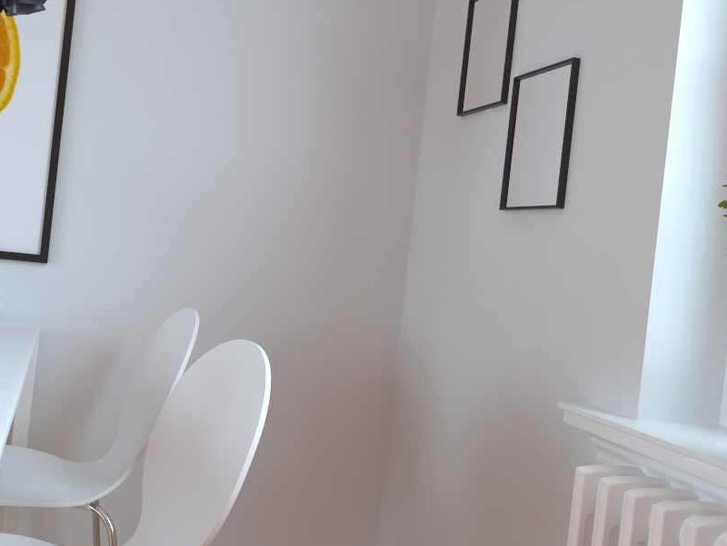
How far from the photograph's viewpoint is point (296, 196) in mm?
2364

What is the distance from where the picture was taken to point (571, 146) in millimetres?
1738

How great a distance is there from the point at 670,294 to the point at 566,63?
1.89 ft

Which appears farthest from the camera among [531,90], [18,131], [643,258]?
[18,131]

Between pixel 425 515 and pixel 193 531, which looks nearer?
pixel 193 531

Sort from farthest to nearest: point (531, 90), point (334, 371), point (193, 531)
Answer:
point (334, 371)
point (531, 90)
point (193, 531)

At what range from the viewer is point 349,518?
2.48 metres

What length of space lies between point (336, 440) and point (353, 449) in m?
0.06

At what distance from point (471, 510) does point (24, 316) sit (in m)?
1.27

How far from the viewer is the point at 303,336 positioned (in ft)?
7.85

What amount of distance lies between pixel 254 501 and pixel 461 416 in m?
0.71

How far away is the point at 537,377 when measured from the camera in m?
1.78

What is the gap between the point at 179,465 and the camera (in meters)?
1.45

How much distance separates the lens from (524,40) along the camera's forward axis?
1960 millimetres

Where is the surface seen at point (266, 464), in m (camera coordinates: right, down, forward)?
(-0.29, 0.56, 2.38)

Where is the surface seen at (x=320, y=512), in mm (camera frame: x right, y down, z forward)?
(-131, 723, 2445)

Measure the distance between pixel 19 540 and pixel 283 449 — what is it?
1027mm

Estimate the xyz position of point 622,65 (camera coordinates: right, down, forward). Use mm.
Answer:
(507, -406, 1602)

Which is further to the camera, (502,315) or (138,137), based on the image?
(138,137)

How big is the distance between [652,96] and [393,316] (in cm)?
117

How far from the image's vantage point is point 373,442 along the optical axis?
98.1 inches

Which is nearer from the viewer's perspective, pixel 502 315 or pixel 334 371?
pixel 502 315

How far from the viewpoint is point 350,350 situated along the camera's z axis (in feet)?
8.03
